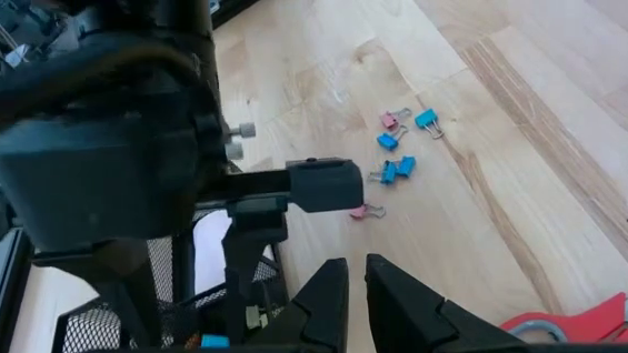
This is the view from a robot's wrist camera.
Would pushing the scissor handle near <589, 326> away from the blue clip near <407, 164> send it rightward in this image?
yes

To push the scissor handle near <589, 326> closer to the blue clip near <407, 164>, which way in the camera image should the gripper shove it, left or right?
left

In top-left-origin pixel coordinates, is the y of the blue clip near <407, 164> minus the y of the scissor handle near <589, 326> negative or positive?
negative

